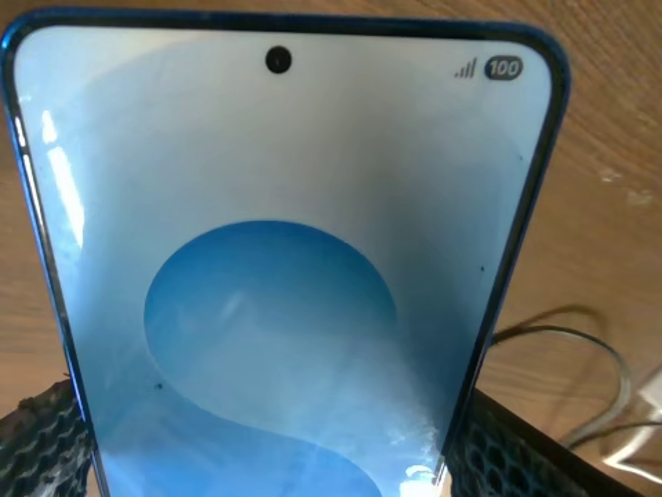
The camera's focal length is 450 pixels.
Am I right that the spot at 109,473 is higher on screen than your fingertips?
no

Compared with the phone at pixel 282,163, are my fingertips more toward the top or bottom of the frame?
bottom

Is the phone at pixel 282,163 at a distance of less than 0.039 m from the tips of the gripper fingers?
no

